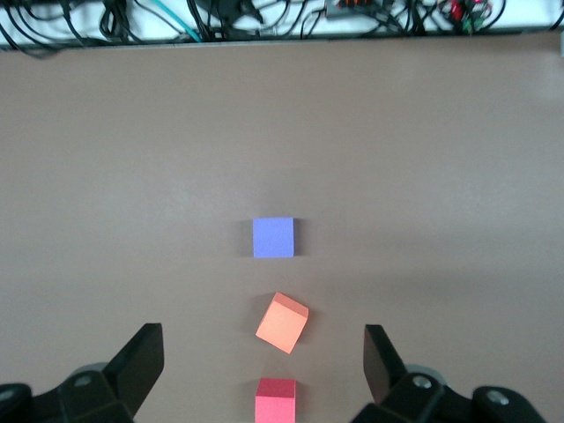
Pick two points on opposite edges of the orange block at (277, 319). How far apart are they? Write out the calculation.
Real size ≈ 6.0 cm
Opposite edges: (265, 313), (300, 331)
Size in the image = √((300 − 265)² + (331 − 313)²) = 39 px
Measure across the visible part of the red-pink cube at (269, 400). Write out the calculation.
Real size ≈ 6.0 cm
Opposite edges: (255, 400), (294, 401)
Size in the image = √((294 − 255)² + (401 − 400)²) = 39 px
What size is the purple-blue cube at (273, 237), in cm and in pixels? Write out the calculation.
Real size ≈ 6.2 cm
Opposite edges: (253, 237), (293, 237)
Size in the image = 293 − 253 = 40 px
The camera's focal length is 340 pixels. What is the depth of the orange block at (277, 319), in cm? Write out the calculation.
Depth = focal length × real size ÷ size in the image = 340 × 6.0 ÷ 39 = 52.3 cm
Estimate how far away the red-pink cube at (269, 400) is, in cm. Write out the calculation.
Depth = focal length × real size ÷ size in the image = 340 × 6.0 ÷ 39 = 52.3 cm
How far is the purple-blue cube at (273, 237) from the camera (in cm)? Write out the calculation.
Depth = focal length × real size ÷ size in the image = 340 × 6.2 ÷ 40 = 52.7 cm
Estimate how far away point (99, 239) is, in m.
0.593
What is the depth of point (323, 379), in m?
0.573
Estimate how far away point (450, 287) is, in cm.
56.3
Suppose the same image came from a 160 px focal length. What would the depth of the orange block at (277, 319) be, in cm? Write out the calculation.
Depth = focal length × real size ÷ size in the image = 160 × 6.0 ÷ 39 = 24.6 cm
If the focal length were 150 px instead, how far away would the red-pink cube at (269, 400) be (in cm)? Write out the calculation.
Depth = focal length × real size ÷ size in the image = 150 × 6.0 ÷ 39 = 23.1 cm
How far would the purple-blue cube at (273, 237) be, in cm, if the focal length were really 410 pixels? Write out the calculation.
Depth = focal length × real size ÷ size in the image = 410 × 6.2 ÷ 40 = 63.5 cm
